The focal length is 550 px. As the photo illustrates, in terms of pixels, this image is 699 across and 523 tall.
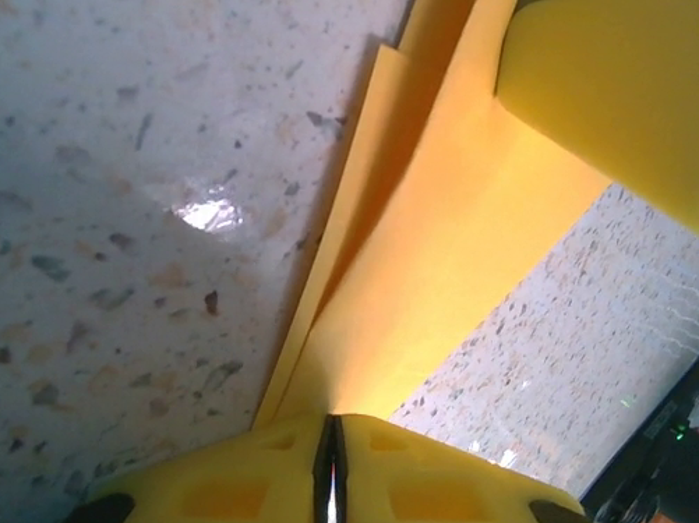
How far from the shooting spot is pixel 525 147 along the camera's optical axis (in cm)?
10.1

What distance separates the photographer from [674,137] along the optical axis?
6.6cm

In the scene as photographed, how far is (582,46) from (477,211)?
34 mm

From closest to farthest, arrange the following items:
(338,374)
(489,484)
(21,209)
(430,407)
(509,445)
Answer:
(21,209) → (489,484) → (338,374) → (430,407) → (509,445)

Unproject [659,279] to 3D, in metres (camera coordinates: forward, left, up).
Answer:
(0.231, -0.128, -0.007)

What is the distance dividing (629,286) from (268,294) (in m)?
0.171

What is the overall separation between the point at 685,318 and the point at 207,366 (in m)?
0.323

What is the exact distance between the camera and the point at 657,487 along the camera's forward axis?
1.233 ft

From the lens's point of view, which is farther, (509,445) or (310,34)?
(509,445)

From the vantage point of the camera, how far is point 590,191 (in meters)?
0.131

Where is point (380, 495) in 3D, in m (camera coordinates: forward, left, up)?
(0.065, -0.004, -0.027)

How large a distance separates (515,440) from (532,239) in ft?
0.294

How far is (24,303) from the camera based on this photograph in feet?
0.162

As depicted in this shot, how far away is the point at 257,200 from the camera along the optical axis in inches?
2.51

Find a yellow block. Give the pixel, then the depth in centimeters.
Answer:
[636,80], 6.8 centimeters

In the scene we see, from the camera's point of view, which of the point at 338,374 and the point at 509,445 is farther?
the point at 509,445

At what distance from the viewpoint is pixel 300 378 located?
8.4 cm

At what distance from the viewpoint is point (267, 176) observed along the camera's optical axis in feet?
0.207
